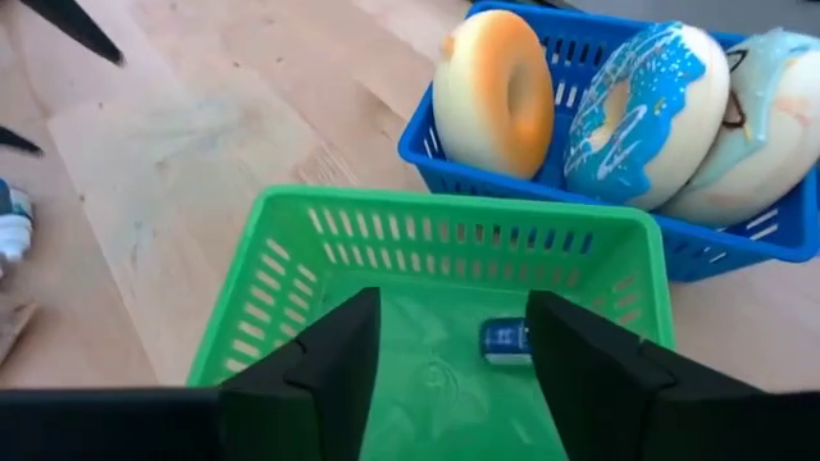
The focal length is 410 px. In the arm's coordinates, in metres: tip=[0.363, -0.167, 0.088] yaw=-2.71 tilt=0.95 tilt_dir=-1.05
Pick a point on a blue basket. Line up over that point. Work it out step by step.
Blue basket: at (707, 251)
Where the gripper would land: (461, 381)
Gap right in the picture ≈ 0.096 m
Gap up in the picture ≈ 0.034 m
Picture right, in the arm's axes = (cos(yaw), sin(yaw)) = (cos(-2.71), sin(-2.71)) = (-0.908, -0.418)
Picture up, in the arm's axes = (-sin(yaw), cos(yaw)) = (0.418, -0.908)
Move = gap right × picture right + gap up × picture up = 0.096 × (-0.908, -0.418) + 0.034 × (0.418, -0.908) = (-0.073, -0.071) m
Target = tip + move = (0.363, -0.167) + (-0.073, -0.071) = (0.290, -0.238) m
Length of the move = √((-0.073)² + (-0.071)²) = 0.102 m
Already lined up (within 0.02 m)? 0.102 ≥ 0.02, so no
